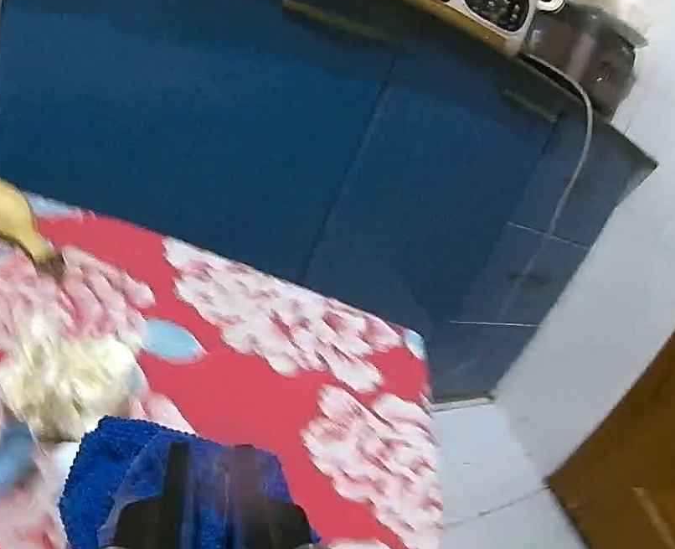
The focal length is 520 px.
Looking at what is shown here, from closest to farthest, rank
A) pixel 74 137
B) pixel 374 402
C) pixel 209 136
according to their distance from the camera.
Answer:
pixel 374 402
pixel 74 137
pixel 209 136

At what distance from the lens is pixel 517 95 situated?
759 mm

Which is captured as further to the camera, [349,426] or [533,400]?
[533,400]

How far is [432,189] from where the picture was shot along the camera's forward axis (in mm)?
800

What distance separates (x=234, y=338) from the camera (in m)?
0.317

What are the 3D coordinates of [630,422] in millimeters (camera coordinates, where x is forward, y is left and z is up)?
(1028, -704, -308)

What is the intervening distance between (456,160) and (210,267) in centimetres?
53.2

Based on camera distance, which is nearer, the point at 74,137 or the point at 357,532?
the point at 357,532

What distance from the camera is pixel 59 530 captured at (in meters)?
0.166

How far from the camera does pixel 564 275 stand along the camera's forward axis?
1181 millimetres

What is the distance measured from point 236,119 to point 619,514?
3.838 feet

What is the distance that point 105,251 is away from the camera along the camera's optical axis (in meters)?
0.336

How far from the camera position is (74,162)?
51.7 cm

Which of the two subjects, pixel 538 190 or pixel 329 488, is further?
pixel 538 190

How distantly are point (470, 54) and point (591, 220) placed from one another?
1.983 ft

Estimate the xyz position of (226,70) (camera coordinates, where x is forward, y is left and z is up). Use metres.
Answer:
(0.541, 0.114, 0.232)

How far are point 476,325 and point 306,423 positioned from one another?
898 mm

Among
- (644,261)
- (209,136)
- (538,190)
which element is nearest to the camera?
(209,136)

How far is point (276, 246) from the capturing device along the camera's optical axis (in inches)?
28.75

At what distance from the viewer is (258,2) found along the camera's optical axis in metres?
0.509

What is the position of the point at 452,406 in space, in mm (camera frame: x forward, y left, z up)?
(1307, -313, -334)

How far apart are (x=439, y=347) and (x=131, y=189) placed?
74.8 cm

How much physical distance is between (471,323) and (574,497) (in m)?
0.540
